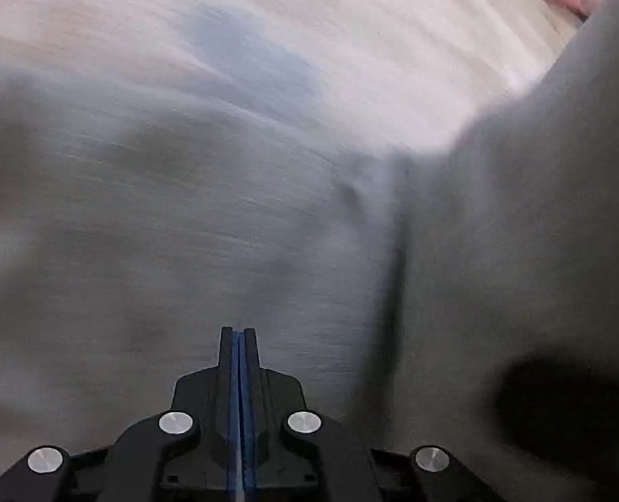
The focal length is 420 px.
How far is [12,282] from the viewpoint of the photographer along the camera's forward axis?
0.515 feet

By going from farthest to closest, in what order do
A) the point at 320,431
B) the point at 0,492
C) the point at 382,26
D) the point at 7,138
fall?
the point at 382,26, the point at 7,138, the point at 320,431, the point at 0,492

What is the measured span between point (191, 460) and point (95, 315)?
133mm

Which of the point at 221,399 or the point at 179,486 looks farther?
the point at 221,399

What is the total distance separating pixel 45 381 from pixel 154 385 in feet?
0.182

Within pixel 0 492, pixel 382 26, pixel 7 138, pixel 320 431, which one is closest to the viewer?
pixel 0 492

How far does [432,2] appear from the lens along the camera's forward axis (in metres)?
0.385

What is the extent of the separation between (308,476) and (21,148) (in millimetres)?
191

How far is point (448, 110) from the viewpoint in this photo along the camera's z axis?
0.365 m

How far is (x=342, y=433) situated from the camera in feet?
0.259

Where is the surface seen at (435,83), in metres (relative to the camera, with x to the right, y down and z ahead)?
(0.125, -0.156, 0.361)

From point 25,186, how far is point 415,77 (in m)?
0.323

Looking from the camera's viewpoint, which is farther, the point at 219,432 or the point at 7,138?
the point at 7,138

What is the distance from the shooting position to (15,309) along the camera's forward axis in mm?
157

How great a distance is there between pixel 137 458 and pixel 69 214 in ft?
0.486

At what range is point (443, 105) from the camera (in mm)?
362

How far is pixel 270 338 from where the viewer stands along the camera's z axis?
221mm

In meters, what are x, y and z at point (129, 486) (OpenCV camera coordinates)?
(-0.029, 0.041, 0.058)

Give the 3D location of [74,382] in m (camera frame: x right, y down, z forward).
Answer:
(-0.111, 0.065, 0.170)

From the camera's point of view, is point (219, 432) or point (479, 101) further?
point (479, 101)

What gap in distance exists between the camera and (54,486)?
0.054m

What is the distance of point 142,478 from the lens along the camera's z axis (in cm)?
6.1

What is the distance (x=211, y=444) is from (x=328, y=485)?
26mm
